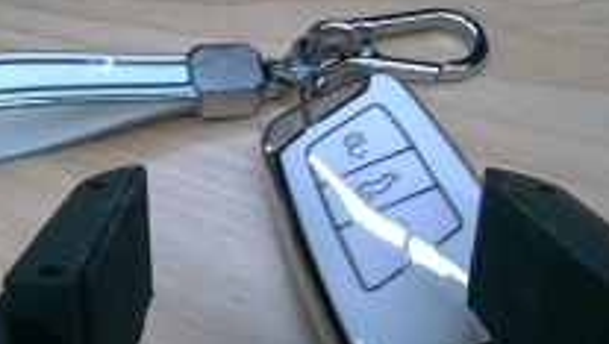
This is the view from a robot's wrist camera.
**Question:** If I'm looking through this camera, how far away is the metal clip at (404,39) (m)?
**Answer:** about 0.170 meters

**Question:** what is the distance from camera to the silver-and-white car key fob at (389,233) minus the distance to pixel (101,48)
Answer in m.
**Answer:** about -0.048 meters

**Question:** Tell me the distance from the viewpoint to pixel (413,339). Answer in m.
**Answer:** about 0.111 meters

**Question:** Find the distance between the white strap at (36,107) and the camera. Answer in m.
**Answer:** about 0.136 meters

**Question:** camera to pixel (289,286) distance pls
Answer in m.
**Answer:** about 0.132 meters

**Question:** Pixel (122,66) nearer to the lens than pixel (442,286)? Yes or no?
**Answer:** no

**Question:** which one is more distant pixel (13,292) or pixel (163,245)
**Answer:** pixel (163,245)

